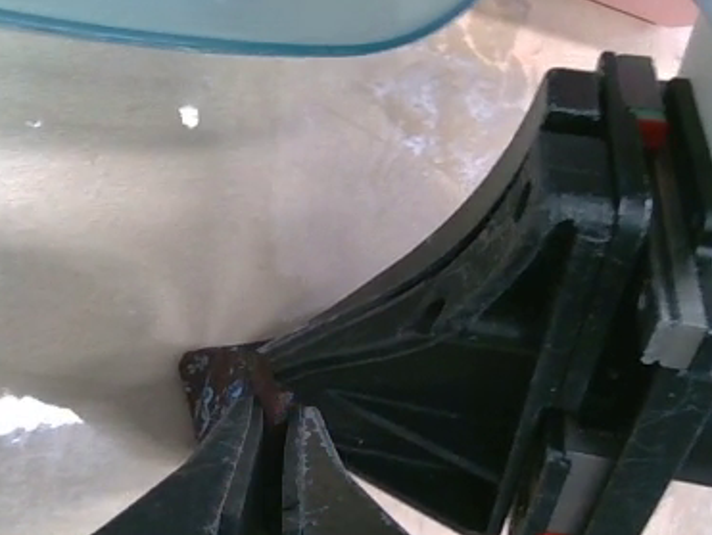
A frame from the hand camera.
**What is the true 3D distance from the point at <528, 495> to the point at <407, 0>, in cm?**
Approx. 10.2 centimetres.

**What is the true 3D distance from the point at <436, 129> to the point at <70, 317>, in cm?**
Approx. 14.5 centimetres.

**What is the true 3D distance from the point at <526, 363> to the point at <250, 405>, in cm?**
Approx. 5.7 centimetres.

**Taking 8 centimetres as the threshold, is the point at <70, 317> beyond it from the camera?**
Yes.

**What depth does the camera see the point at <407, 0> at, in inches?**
Approx. 5.6 inches.

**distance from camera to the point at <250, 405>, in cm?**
Approx. 13.7 centimetres.

